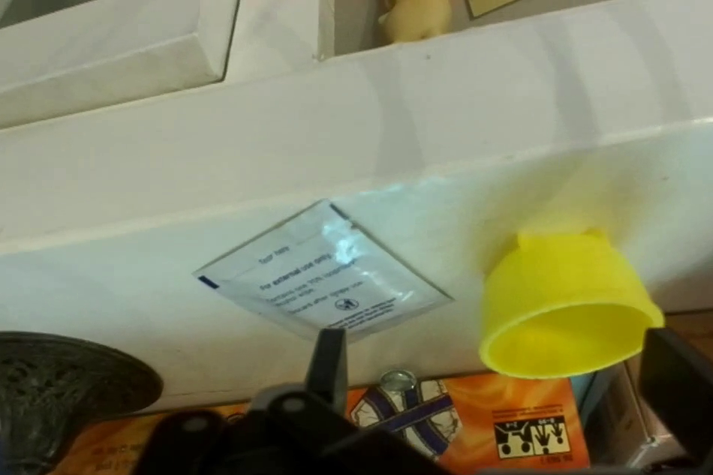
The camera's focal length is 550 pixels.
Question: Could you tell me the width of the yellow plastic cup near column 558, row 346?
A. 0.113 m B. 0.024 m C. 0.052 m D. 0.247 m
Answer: C.

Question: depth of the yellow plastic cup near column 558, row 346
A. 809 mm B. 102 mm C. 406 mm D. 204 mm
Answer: D.

